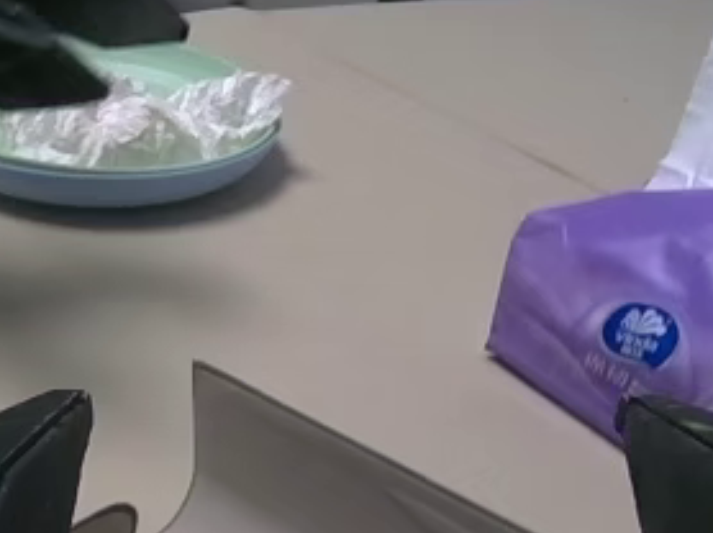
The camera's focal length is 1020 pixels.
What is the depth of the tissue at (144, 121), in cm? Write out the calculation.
Actual span ≈ 13.2 cm
Opposite edges: (5, 128), (280, 116)
Apparent span = √((280 − 5)² + (128 − 116)²) = 275 px
Depth = focal length × actual span / apparent span = 1020 × 13.2 / 275 = 49.0 cm
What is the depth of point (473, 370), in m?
0.382
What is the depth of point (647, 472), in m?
0.115
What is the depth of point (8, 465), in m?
0.102
